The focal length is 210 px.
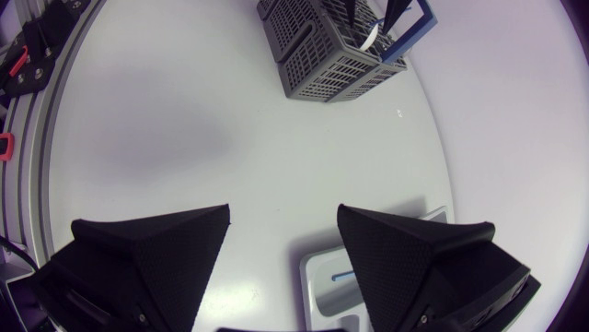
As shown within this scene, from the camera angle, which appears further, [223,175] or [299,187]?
[299,187]

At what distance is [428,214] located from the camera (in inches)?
11.76

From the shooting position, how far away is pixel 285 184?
0.803ft

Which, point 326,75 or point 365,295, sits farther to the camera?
point 326,75

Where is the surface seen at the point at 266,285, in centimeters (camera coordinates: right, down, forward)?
(-2.2, 14.3, 19.9)

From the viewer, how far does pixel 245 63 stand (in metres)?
0.265

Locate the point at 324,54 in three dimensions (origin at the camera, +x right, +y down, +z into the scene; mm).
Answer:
(41, -109, 205)

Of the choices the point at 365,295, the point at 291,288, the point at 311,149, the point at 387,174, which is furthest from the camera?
the point at 387,174

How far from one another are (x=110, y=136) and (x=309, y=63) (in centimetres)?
23.8

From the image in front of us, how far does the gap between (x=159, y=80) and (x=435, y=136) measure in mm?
697

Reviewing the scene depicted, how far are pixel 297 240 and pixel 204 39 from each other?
290 mm

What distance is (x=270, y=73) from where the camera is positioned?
0.919ft

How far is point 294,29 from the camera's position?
240 millimetres

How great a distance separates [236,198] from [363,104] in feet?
0.941

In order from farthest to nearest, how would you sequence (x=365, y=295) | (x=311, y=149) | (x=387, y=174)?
(x=387, y=174) > (x=311, y=149) > (x=365, y=295)

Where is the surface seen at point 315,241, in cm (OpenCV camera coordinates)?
(3.6, 10.6, 24.2)

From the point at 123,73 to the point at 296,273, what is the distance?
317 mm

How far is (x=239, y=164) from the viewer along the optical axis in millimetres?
225

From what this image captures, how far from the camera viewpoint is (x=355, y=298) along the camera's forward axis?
21.7cm

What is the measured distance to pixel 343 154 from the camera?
0.997ft

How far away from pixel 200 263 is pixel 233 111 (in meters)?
0.192

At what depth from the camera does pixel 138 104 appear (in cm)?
18.4

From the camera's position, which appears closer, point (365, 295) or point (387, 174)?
point (365, 295)
